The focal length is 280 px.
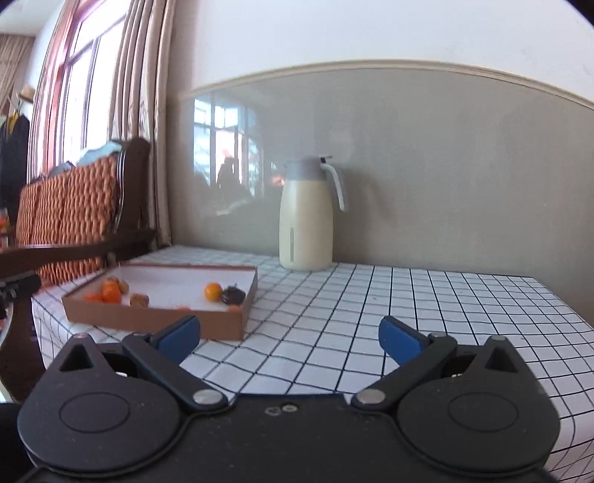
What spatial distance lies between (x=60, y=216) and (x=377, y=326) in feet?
4.485

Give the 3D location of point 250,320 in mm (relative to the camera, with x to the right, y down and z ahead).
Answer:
(-65, 107, 429)

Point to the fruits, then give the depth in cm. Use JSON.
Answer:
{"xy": [214, 291], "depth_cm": 48.2}

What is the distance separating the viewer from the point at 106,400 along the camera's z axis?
0.046 meters

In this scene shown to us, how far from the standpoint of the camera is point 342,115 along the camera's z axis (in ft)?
2.235

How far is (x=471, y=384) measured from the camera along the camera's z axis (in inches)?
2.14

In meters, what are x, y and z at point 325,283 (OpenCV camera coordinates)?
(0.073, 0.064, 0.593)

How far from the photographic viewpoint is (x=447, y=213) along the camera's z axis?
640 millimetres

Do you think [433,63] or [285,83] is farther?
[285,83]

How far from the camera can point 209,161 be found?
861mm

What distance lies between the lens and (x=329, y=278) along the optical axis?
621mm

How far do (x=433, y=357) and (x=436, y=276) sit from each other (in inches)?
24.51

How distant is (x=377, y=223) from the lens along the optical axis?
71.4 centimetres

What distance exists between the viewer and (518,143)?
20.33 inches

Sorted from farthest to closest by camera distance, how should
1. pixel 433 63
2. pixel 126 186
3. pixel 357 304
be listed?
pixel 126 186, pixel 433 63, pixel 357 304

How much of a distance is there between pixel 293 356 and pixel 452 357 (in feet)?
0.922

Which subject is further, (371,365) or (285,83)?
(285,83)

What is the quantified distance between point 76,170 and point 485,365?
1.401m

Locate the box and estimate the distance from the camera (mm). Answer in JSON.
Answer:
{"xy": [156, 316], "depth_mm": 356}
